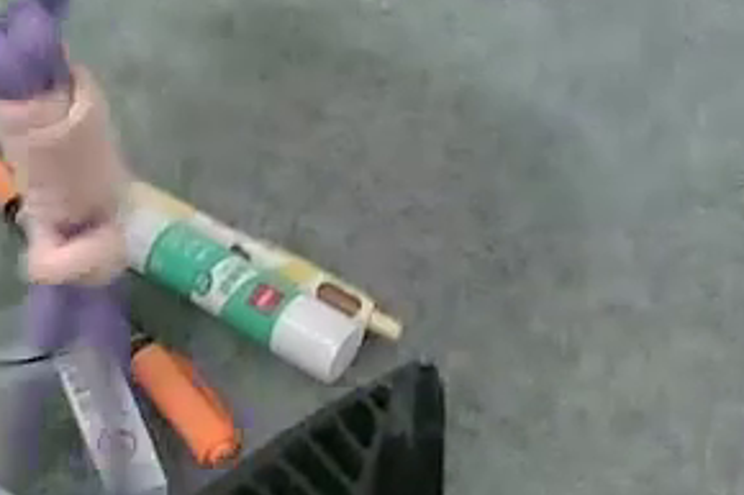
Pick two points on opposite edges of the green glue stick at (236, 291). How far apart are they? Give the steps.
Real size ≈ 1.9 cm
Endpoints: (220, 319), (253, 264)
Apparent size = sqrt((253 - 220)^2 + (319 - 264)^2) = 64 px
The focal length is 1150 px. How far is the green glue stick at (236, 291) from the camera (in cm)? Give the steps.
Depth = focal length * real size / apparent size = 1150 * 1.9 / 64 = 34.1 cm
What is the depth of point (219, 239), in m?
0.369
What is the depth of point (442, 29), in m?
0.480
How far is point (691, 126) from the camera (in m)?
0.465
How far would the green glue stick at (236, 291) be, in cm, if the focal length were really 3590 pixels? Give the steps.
Depth = focal length * real size / apparent size = 3590 * 1.9 / 64 = 106.6 cm
